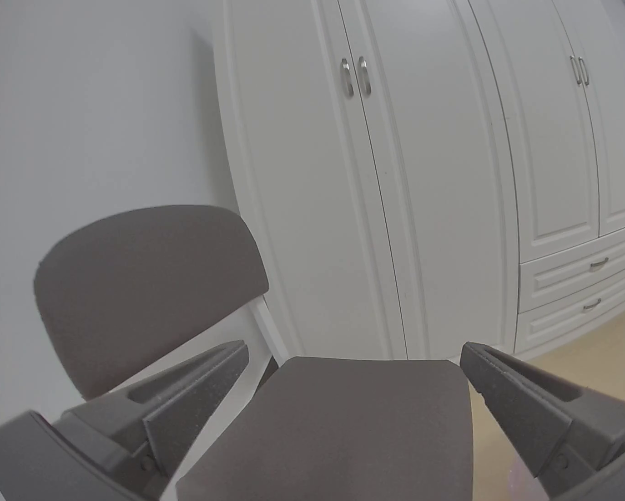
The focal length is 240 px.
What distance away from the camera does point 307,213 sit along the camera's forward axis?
0.632 meters

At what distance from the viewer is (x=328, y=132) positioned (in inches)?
22.21

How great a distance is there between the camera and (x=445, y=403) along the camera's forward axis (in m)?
0.276

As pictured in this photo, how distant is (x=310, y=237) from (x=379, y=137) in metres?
0.322

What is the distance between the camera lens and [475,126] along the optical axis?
48.2 cm

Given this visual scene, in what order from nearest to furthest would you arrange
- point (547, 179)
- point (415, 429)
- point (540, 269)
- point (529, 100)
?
point (415, 429)
point (529, 100)
point (547, 179)
point (540, 269)

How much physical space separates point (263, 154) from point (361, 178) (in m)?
0.275

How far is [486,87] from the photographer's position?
441 mm

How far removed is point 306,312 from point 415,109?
650 millimetres

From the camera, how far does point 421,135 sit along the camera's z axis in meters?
0.520

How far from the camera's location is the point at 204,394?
72 millimetres

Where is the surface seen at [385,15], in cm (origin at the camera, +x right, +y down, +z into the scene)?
(17.3, -64.1, 44.0)

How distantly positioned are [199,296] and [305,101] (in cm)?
52.2

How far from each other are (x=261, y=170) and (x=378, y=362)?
0.544 meters

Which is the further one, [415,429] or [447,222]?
[447,222]

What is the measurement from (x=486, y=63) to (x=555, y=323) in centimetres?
93.0

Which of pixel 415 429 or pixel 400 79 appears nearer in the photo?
pixel 415 429

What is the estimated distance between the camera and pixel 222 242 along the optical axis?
1.383 ft

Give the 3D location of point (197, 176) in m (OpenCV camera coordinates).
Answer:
(-0.423, -0.256, 0.802)

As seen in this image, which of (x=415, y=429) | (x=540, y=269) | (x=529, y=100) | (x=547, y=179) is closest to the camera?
(x=415, y=429)

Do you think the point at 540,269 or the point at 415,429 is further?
the point at 540,269

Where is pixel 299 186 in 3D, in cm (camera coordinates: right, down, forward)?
(-3.8, -16.7, 61.7)

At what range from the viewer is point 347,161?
0.576 metres
